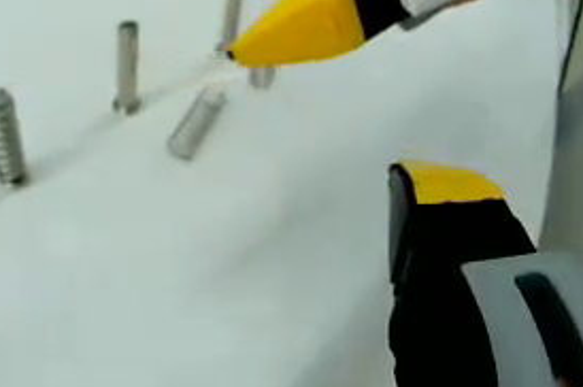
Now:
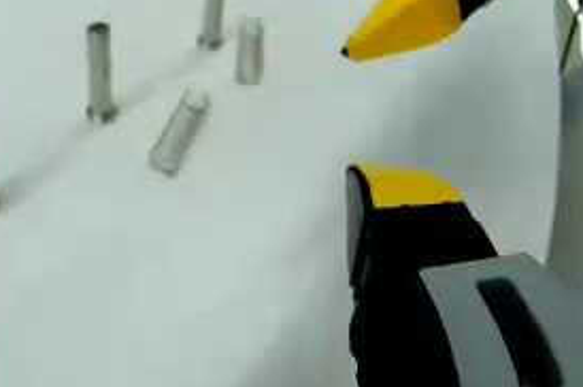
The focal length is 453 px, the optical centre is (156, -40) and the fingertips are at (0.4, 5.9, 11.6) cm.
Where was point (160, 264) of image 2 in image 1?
[175, 238]
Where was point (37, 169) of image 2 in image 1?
[65, 151]
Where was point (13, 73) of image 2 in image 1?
[46, 67]
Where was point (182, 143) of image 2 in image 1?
[198, 133]
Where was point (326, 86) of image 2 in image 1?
[332, 91]
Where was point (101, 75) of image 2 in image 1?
[128, 68]
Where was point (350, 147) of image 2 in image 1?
[351, 146]
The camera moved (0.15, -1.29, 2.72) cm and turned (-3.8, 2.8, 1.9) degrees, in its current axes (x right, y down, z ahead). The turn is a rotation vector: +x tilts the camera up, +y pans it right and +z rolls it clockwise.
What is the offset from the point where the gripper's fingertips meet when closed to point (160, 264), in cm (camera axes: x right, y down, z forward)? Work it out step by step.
Match in image 1: (175, 238)
Lens distortion: too large to triangulate
Depth ≈ 15.5 cm
Right of the camera ≈ 0.2 cm
Down from the camera ≈ 12.5 cm
Offset = (right, down, depth) − fingertips = (0.2, 12.5, 15.5) − (0.4, 5.9, 11.6) = (-0.2, 6.6, 3.9) cm
If I closed now, would that point be between the fingertips? no
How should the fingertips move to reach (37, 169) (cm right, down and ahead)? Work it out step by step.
Match in image 1: (65, 151)
Lens distortion: too large to triangulate
Depth ≈ 19.6 cm
Right of the camera ≈ -5.7 cm
Down from the camera ≈ 10.0 cm
Offset = (right, down, depth) − fingertips = (-5.7, 10.0, 19.6) − (0.4, 5.9, 11.6) = (-6.1, 4.1, 8.0) cm
If I closed now, would that point be between the fingertips? no
